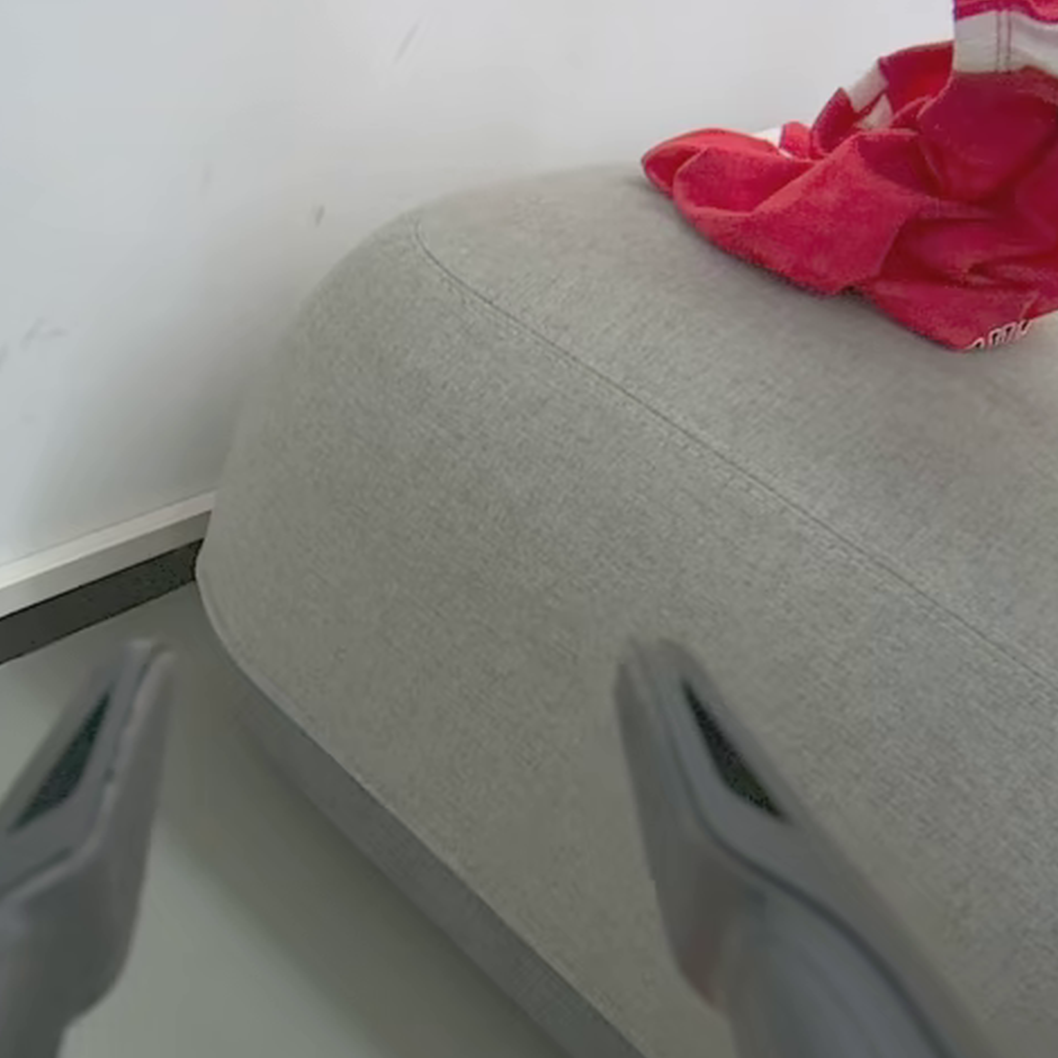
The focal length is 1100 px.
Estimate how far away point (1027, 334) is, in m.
0.476
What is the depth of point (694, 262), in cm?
45.5
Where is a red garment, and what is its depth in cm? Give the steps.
Pixel: (908, 203)
Endpoints: (882, 57), (1056, 312)
Size in the image = √((1056 - 882)² + (312 - 57)²) = 309 px
True size ≈ 12.1 cm
Distance = focal length · true size / size in the image = 1100 · 12.1 / 309 = 43.1 cm
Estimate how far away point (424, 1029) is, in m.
0.547
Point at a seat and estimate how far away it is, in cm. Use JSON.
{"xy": [953, 674], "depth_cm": 35.2}
